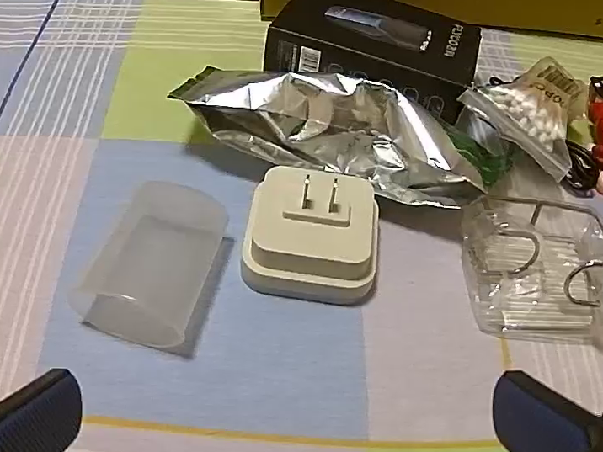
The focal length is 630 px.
**Question:** Not the length, the width: how wide is the white plug? A rough figure will do.
**Answer:** Maybe 6 cm.

**Question:** please estimate depth for the white plug
A rough figure will do.
**Answer:** Approximately 29 cm.

